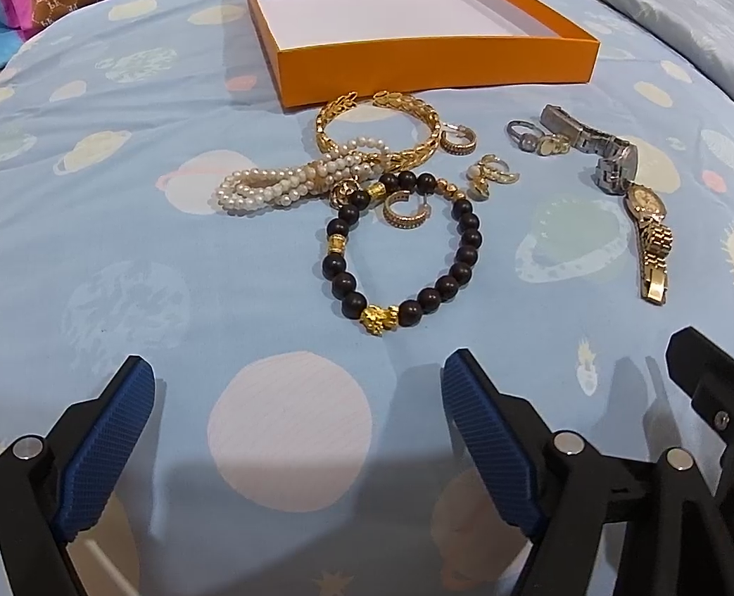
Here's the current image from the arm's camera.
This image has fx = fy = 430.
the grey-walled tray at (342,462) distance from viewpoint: grey-walled tray not found
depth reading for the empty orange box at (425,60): 19.8cm
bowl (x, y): not found
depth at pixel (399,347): 13.5cm
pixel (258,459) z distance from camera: 11.3cm
